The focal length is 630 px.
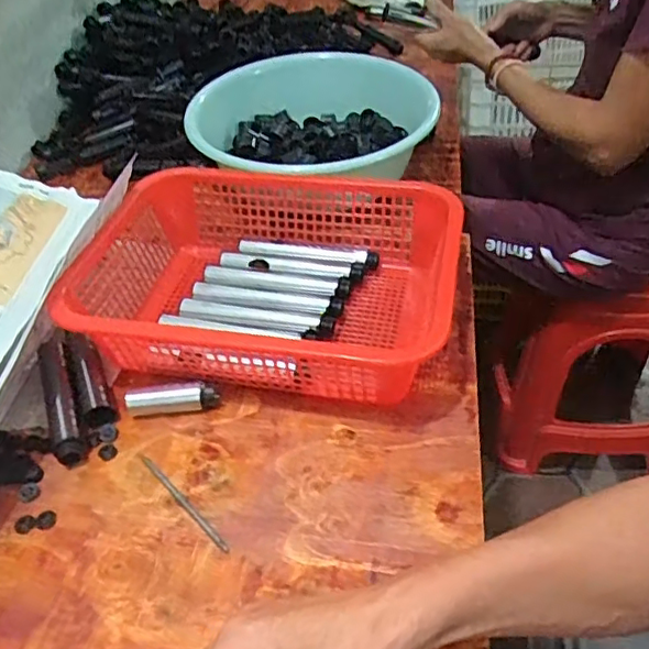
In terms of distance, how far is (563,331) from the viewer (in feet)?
3.277

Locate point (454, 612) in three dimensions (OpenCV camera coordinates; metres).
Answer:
(0.070, 0.155, 0.340)

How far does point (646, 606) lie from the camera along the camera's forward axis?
14.25 inches

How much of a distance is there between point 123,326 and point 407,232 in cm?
30.5

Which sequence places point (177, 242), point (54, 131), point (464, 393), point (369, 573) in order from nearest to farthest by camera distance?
point (369, 573) < point (464, 393) < point (177, 242) < point (54, 131)

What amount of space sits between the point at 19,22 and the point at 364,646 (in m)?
0.895

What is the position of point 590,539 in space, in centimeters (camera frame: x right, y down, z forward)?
(15.1, 12.2, 35.8)

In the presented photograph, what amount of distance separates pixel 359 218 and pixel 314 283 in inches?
3.44

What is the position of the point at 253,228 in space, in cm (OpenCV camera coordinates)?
(-7.7, -10.5, 68.7)

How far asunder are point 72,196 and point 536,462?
3.109 ft

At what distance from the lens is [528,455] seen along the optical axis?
1198 millimetres

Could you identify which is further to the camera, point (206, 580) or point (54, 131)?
point (54, 131)

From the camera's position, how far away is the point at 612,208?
0.830 m

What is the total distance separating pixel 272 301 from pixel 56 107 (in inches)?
21.93

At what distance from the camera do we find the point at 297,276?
0.634 m

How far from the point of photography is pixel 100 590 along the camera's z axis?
442mm

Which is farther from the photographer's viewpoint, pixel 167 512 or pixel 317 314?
pixel 317 314

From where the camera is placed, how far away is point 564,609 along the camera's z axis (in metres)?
0.360

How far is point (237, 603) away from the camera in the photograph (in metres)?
0.430

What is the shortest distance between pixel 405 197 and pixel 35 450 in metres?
0.408

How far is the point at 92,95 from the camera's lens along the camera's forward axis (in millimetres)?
923

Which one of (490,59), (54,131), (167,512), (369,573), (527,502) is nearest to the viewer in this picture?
(369,573)

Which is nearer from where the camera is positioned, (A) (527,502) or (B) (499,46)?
(B) (499,46)
